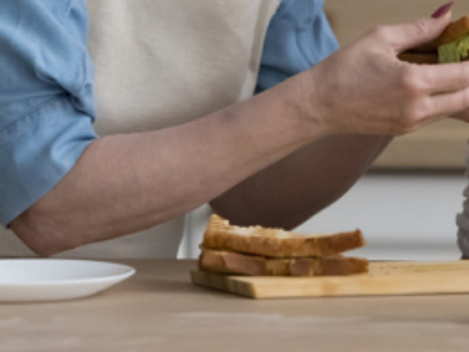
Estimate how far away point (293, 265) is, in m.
2.56
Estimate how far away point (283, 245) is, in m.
2.57
